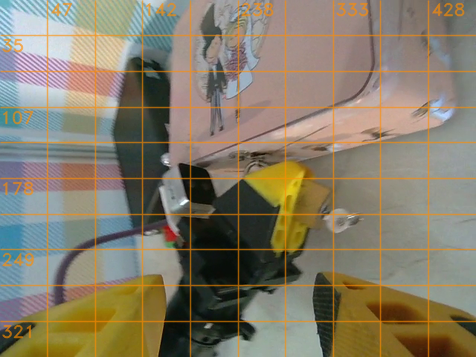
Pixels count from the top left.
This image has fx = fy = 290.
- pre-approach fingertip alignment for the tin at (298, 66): right: 4 cm and up: 6 cm
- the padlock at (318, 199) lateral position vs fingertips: right: 5 cm
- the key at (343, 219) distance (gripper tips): 12 cm
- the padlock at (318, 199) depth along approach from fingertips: 10 cm
